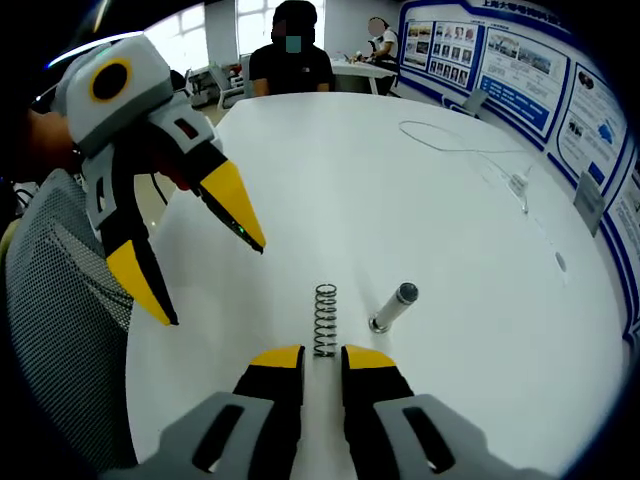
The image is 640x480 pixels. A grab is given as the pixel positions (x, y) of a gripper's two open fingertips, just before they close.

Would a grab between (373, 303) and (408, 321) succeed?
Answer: Yes

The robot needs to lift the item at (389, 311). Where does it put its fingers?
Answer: [[372, 289], [408, 335]]

